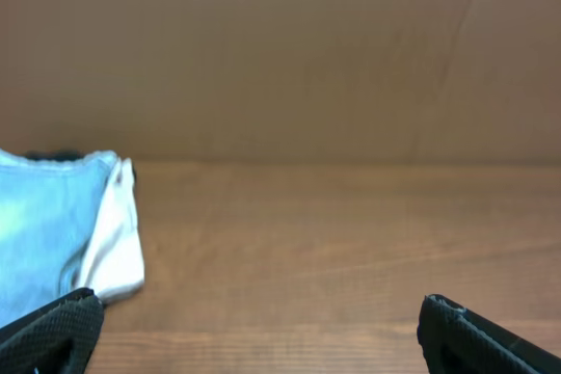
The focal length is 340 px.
how far the denim at x=14, y=206 from gripper fingers
(in mm) A rough figure will do. Leave out the unit.
421
